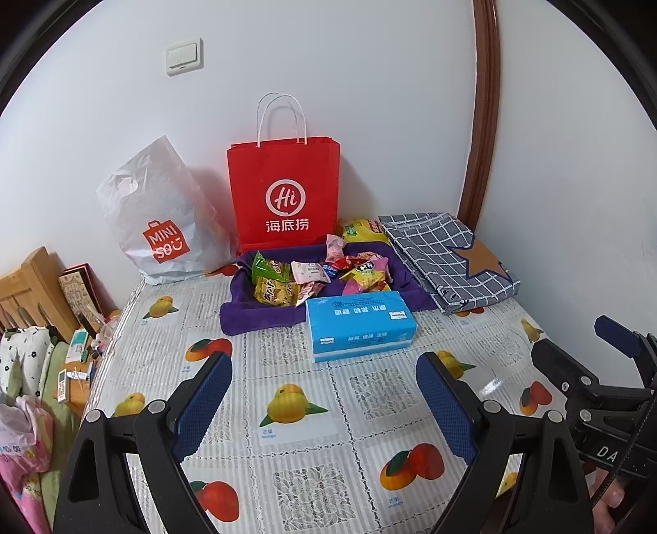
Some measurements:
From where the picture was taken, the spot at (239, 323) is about 40 centimeters away.
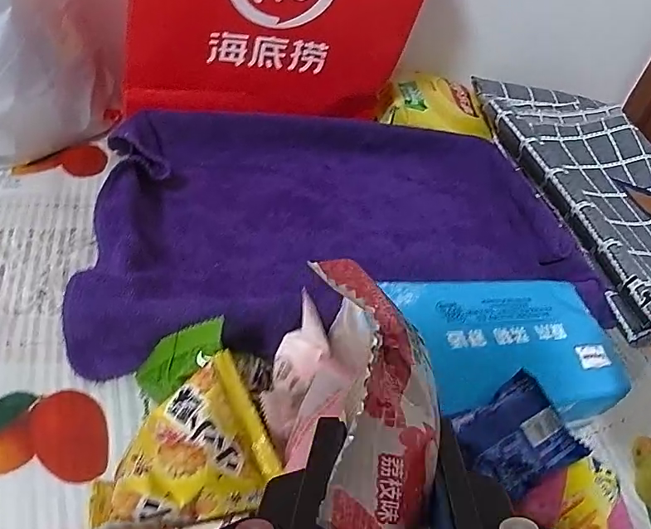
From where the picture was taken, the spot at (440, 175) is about 46 centimeters away.
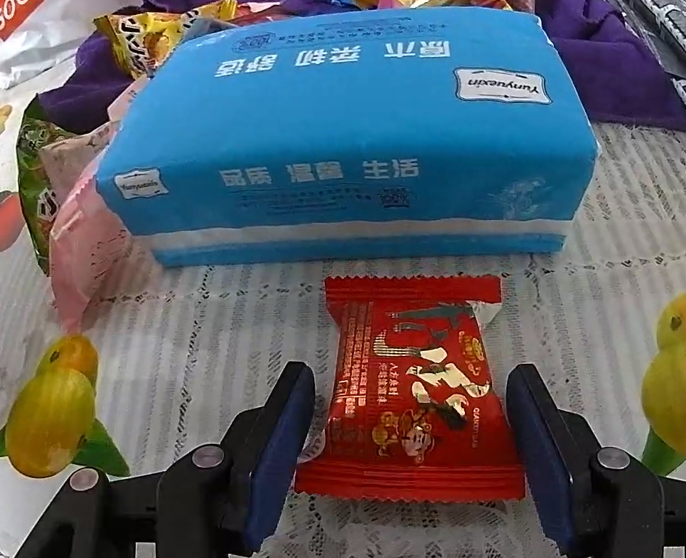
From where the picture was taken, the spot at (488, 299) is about 13 centimeters away.
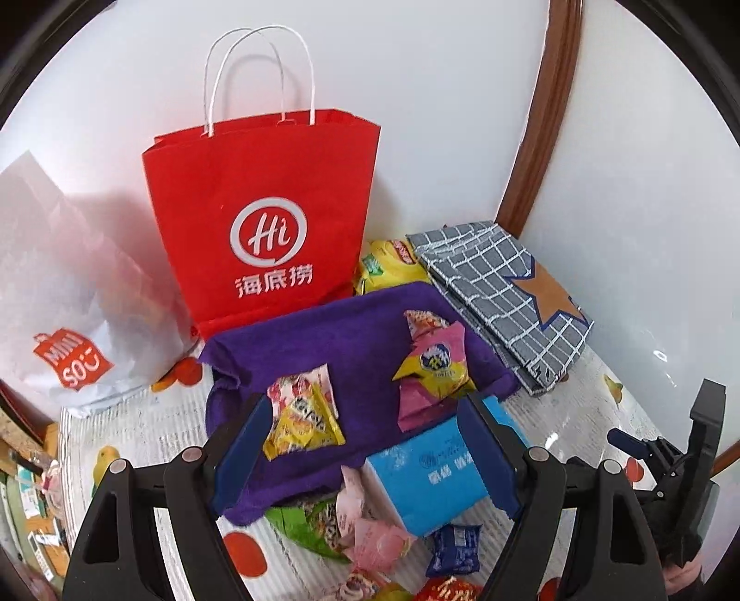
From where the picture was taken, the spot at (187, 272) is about 26 centimeters away.
